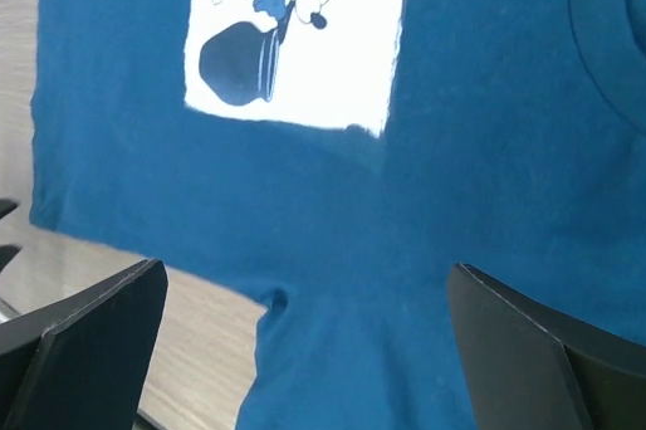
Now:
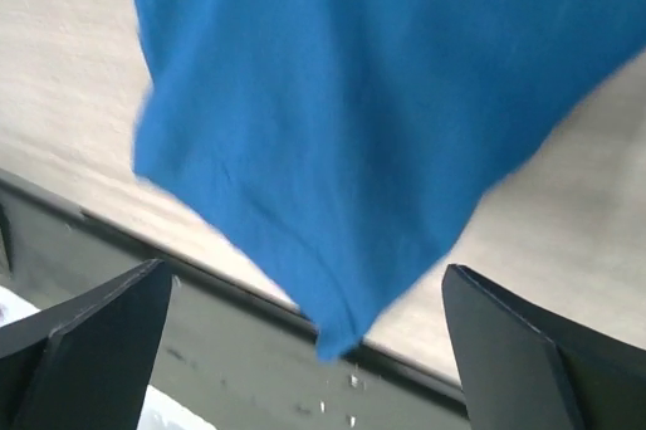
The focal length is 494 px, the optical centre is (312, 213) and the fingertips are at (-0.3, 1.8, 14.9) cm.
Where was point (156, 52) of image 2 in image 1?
[265, 370]
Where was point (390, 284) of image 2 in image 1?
out of view
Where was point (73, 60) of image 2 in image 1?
[199, 342]
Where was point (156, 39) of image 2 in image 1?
[266, 362]
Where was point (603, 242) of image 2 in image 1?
out of view
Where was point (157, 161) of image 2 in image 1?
out of view
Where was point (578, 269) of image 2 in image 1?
out of view
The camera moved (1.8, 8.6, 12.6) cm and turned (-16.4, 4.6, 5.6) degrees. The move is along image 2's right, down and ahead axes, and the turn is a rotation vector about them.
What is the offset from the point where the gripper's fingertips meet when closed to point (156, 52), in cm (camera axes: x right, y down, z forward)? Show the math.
Match in image 1: (265, 370)
Lens distortion: small
Without the rotation = (265, 370) rotated by (16.4, -4.6, -5.6) degrees = (236, 230)
Parallax in y = 230 - 52 = 178 px
Pixels from centre = 230 - 213 = 17 px
Depth = (focal length × move down - pixels from centre × move ahead) / parallax = (494 × 8.6 - 17 × 12.6) / 178 = (4248.4 - 214.2) / 178 = 4034.2 / 178 = 22.7 cm
Right of the camera = (x - centre x) × depth / focal length = (156 - 312) × 22.7 / 494 = -7.2 cm
Down from the camera = (y - centre y) × depth / focal length = (52 - 213) × 22.7 / 494 = -7.4 cm
From the fingertips = (right, down, depth) - fingertips = (-7.2, -7.4, 22.7) - (-0.3, 1.8, 14.9) = (-6.9, -9.2, 7.8) cm
Between the fingers? no
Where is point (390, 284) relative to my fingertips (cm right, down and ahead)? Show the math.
Match in image 1: out of view, so can't triangulate
Estimated depth ≈ 21.1 cm
Right of the camera = (x - centre x) × depth / focal length = (390 - 312) × 21.1 / 494 = 3.3 cm
Down from the camera = (y - centre y) × depth / focal length = (284 - 213) × 21.1 / 494 = 3.0 cm
From the fingertips = (right, down, depth) - fingertips = (3.3, 3.0, 21.1) - (-0.3, 1.8, 14.9) = (3.6, 1.2, 6.2) cm
Between the fingers? no
